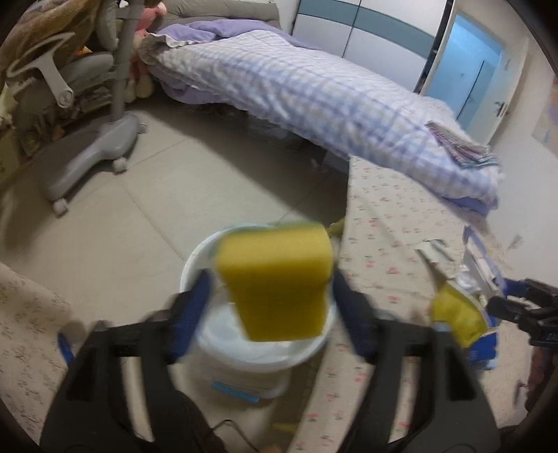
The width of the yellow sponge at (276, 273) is 5.1 cm.
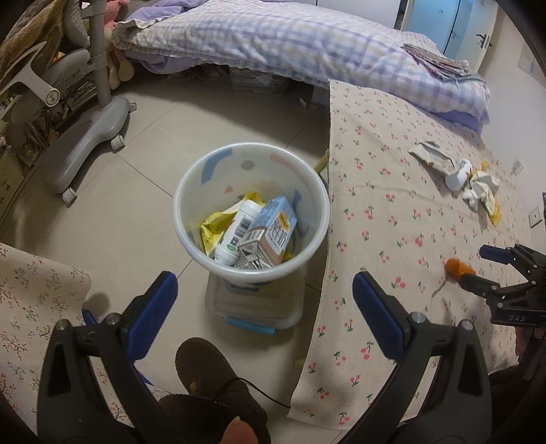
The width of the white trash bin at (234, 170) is 16.2 cm.
